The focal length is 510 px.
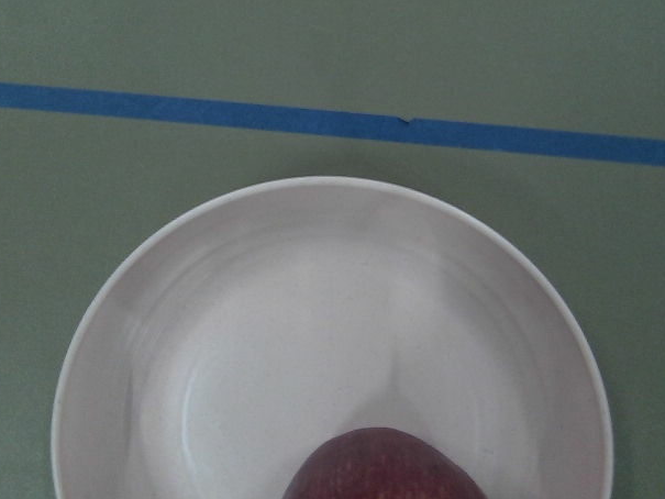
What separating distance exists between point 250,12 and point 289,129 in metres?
0.049

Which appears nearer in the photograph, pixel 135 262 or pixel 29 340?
pixel 135 262

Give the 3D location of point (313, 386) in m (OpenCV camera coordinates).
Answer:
(-0.007, 0.055, 0.203)

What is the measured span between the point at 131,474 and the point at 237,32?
0.602 feet

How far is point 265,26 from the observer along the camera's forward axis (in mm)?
205

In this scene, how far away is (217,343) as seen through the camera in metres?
0.206

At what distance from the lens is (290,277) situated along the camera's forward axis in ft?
0.662

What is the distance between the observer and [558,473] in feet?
0.624

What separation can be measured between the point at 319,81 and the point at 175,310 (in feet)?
0.353

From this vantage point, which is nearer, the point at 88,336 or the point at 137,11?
the point at 88,336

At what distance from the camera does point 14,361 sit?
0.219 meters

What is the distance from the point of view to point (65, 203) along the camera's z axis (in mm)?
214

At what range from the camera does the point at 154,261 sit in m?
0.188

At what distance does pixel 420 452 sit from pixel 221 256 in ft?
0.330

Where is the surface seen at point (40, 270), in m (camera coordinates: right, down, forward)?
(-0.124, 0.009, 0.216)

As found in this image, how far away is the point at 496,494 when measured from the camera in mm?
198

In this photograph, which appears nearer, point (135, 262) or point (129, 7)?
point (135, 262)

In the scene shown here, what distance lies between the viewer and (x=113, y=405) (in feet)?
0.660

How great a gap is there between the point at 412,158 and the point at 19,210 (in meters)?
0.166

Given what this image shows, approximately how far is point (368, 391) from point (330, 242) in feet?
0.201

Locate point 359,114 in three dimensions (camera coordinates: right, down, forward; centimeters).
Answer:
(1.1, -5.4, 20.4)
